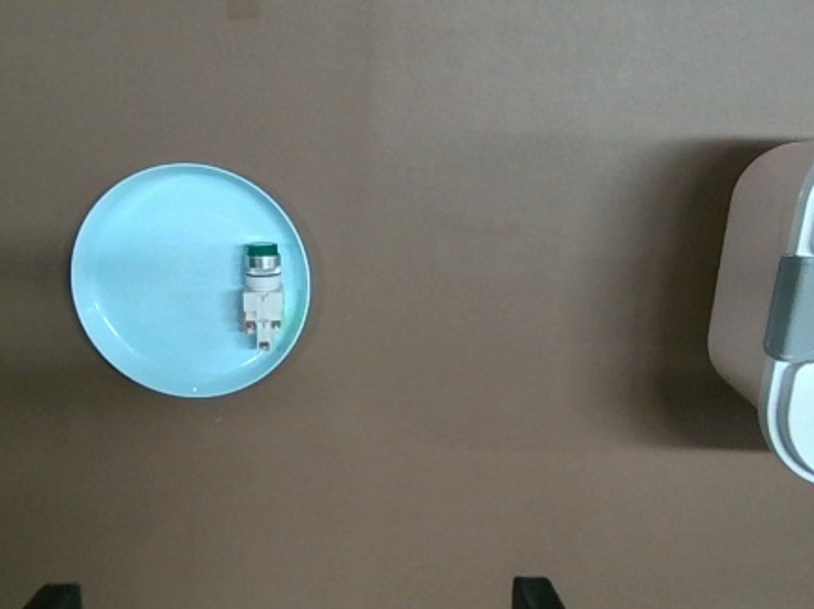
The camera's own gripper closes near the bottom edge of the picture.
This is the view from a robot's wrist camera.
Where's the light blue plate at (160, 248) relative to the claw, left or right?
Left
Tell me the along-axis distance from the gripper's tips to the light blue plate at (160, 248). (Unit: millimetres)
415 mm
